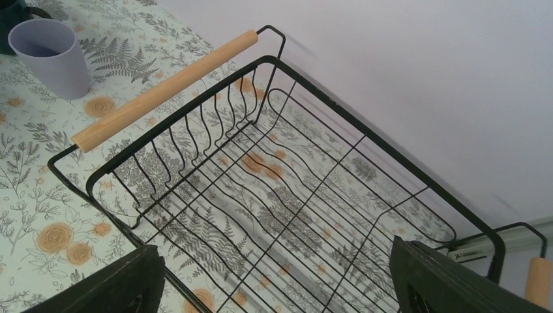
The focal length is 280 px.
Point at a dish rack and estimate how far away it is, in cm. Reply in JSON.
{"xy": [271, 195], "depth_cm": 48.6}
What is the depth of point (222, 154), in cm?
49.8
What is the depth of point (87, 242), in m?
0.38
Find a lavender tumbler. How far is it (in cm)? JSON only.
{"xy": [43, 40], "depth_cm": 42.2}
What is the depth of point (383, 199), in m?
0.54
